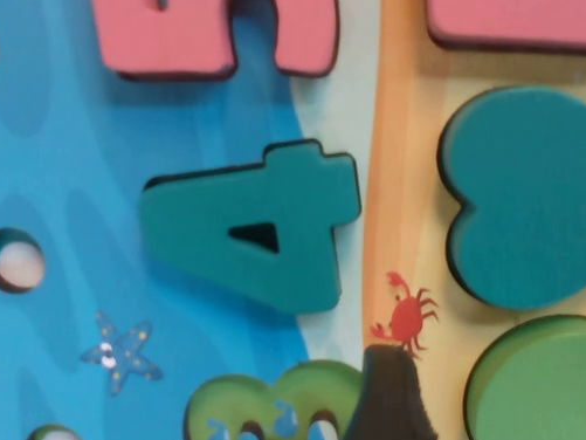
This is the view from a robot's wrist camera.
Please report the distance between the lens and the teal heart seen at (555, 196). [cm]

In this image, the depth of the teal heart seen at (555, 196) is roughly 11.8 centimeters.

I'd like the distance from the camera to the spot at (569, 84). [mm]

The camera sees the spot at (569, 84) at a depth of 120 millimeters.

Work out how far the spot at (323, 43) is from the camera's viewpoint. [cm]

The estimated depth of the spot at (323, 43) from the camera is 11.9 centimeters.

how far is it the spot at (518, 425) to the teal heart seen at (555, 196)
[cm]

The teal heart seen at (555, 196) lies at a distance from the spot at (518, 425) of about 4.2 centimeters.

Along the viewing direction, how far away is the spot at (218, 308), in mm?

Along the camera's viewing axis, the spot at (218, 308) is 136 millimeters out.

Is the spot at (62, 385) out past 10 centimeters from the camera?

yes

